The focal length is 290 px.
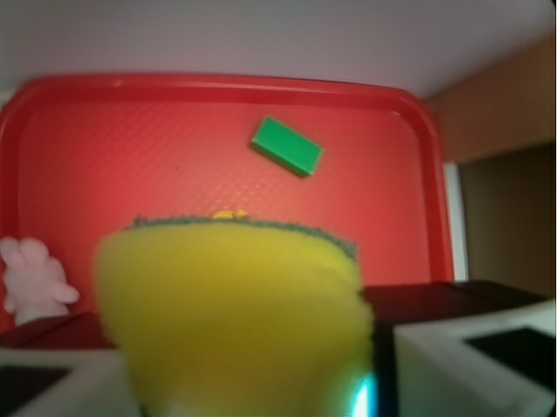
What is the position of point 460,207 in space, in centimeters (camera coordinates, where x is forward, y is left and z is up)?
(31.1, -22.0, 0.6)

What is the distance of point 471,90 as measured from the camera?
246mm

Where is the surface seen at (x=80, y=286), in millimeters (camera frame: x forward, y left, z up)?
(220, 146, -58)

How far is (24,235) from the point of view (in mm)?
211

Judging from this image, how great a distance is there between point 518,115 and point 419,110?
89 mm

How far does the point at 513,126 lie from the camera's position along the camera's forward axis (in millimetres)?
213

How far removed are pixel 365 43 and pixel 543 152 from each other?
184mm

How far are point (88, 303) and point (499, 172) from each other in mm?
394

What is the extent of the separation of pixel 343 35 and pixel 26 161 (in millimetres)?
262

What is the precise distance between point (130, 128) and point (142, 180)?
0.044 m

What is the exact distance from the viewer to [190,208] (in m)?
0.239

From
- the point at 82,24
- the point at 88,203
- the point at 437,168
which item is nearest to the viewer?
the point at 82,24

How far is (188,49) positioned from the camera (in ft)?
0.672

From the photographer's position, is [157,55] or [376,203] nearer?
[157,55]

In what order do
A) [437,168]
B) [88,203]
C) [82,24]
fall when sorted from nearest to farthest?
1. [82,24]
2. [88,203]
3. [437,168]

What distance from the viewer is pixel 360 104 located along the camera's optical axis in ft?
0.899

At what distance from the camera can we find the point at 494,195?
0.277 meters

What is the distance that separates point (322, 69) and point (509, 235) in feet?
0.795

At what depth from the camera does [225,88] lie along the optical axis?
238 mm

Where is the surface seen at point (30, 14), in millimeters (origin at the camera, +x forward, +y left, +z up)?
(151, 142, 121)

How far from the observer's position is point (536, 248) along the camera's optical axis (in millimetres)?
240

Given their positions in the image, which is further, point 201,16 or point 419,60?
point 419,60

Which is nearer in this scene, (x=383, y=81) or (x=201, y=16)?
(x=201, y=16)
